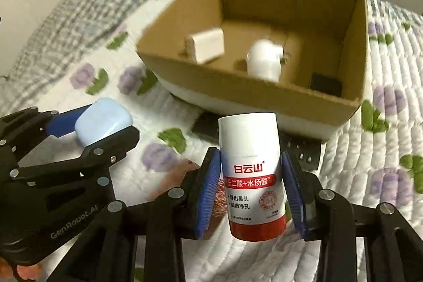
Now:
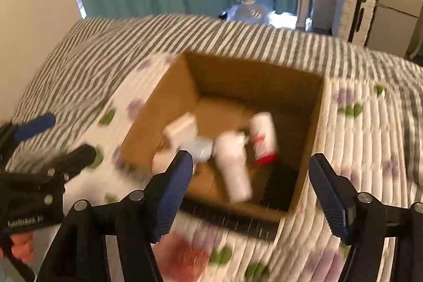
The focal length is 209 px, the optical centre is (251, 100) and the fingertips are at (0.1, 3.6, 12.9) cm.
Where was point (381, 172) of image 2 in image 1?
out of view
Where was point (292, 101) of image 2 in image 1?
[327, 18]
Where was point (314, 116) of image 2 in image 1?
[355, 25]
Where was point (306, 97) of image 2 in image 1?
[344, 12]
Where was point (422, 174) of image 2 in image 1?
out of view
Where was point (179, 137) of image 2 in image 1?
[204, 49]
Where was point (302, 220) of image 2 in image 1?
[347, 143]
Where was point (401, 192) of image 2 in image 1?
out of view
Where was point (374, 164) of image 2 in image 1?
[414, 85]
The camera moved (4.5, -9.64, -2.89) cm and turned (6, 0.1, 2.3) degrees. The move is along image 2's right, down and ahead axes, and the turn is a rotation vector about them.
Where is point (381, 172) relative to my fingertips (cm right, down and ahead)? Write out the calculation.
Match in image 1: out of view, so can't triangulate
Depth by eye: about 22.8 cm
Right of the camera: about 17.5 cm
Down from the camera: about 9.8 cm
Offset = (right, down, depth) - fingertips = (17.5, 9.8, 22.8) - (0.1, 3.6, 12.9) = (17.4, 6.2, 9.9) cm
If I closed now, would that point be between the fingertips? no
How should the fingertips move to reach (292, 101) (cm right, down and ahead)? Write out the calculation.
Match in image 1: (327, 18)
Lens distortion: too large to triangulate
Depth by eye: about 33.2 cm
Right of the camera = (x - centre x) * depth / focal length = (292 - 251) * 33.2 / 209 = 6.5 cm
Down from the camera = (y - centre y) * depth / focal length = (101 - 100) * 33.2 / 209 = 0.2 cm
Offset = (right, down, depth) - fingertips = (6.5, 0.2, 33.2) - (0.1, 3.6, 12.9) = (6.4, -3.4, 20.3) cm
If I closed now, would that point be between the fingertips? no
